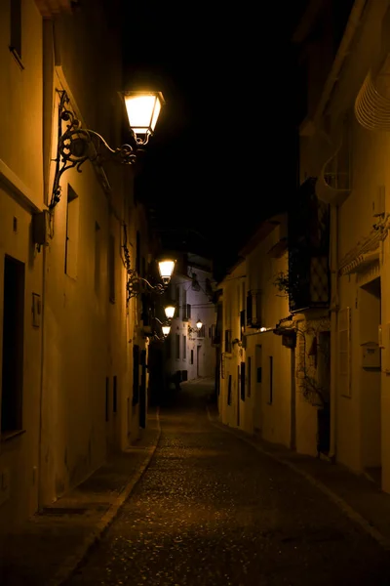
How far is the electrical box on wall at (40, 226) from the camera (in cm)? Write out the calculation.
Edge pixels: (41, 211), (40, 246)
True span ~ 37.6 cm
Span in the image = sqrt((41 - 40)**2 + (246 - 211)**2) = 35 px
Focal length ~ 810 px
Distance = focal length * true span / span in the image = 810 * 37.6 / 35 = 870.2 cm
